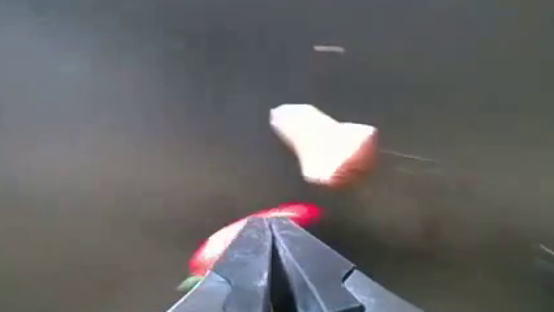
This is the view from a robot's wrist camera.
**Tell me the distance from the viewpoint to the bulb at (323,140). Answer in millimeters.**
174 millimeters

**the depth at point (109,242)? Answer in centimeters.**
19.0 centimeters

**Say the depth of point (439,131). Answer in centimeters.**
18.2 centimeters

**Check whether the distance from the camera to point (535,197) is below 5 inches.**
no

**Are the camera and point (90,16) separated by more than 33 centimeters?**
no

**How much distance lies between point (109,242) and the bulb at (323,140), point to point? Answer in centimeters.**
10.8 centimeters

